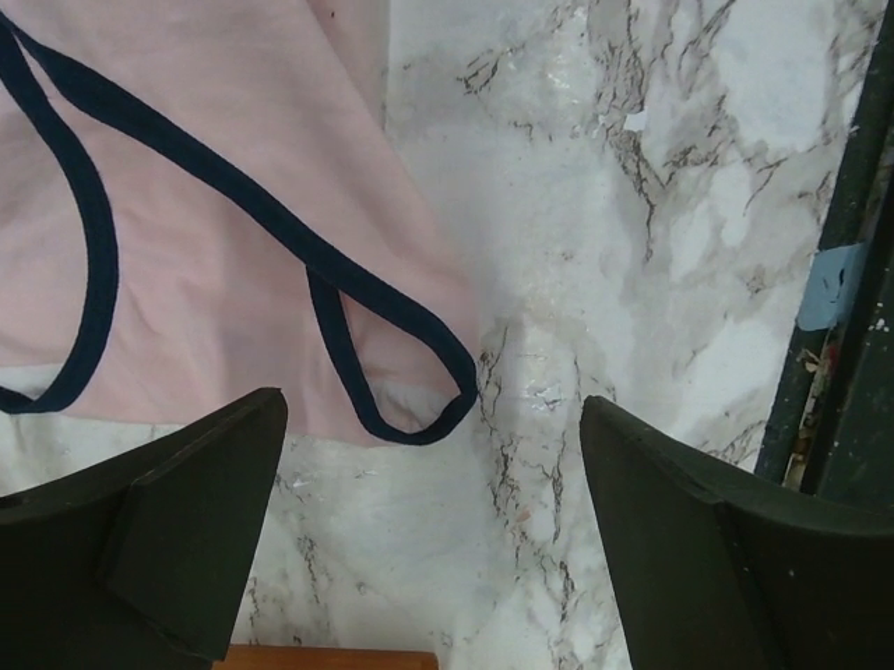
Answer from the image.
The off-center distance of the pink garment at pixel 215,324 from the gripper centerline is 69 mm left.
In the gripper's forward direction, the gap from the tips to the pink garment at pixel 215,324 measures 36 mm.
